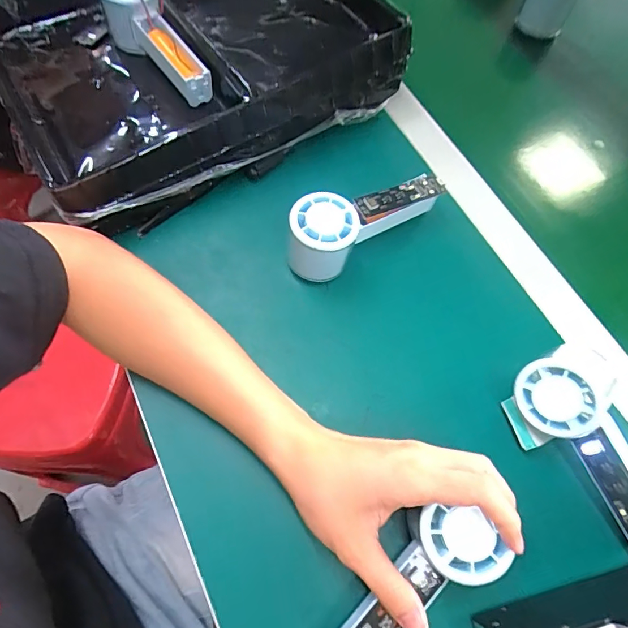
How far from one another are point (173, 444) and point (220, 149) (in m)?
0.261

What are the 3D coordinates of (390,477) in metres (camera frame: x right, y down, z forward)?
(0.047, 0.100, 0.267)

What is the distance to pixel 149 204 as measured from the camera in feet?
1.309

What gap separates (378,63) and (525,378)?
0.334 metres

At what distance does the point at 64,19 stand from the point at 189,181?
274 mm

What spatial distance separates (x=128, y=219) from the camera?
399 mm

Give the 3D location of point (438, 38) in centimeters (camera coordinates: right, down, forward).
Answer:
(32.6, -72.0, 113.8)

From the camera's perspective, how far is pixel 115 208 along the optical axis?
1.253 feet

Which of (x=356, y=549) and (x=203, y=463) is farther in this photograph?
(x=203, y=463)

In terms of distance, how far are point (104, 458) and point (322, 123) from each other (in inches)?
23.30

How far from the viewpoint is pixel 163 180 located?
38.8 centimetres

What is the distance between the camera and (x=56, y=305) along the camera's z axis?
304 millimetres

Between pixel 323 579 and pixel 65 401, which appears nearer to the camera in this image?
pixel 323 579

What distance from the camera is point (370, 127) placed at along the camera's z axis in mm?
480

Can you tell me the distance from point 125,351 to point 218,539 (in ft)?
0.517

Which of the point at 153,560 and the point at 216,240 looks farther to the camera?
the point at 153,560

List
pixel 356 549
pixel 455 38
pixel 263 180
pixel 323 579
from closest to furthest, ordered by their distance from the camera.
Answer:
1. pixel 356 549
2. pixel 323 579
3. pixel 263 180
4. pixel 455 38

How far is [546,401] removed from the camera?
313 millimetres

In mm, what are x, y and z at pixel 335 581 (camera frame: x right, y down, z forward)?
(15, 188, 306)

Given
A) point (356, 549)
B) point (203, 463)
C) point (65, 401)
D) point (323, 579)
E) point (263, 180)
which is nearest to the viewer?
point (356, 549)

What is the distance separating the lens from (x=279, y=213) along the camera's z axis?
1.396 feet

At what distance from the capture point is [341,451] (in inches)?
11.34

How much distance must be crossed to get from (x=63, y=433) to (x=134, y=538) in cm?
23.5
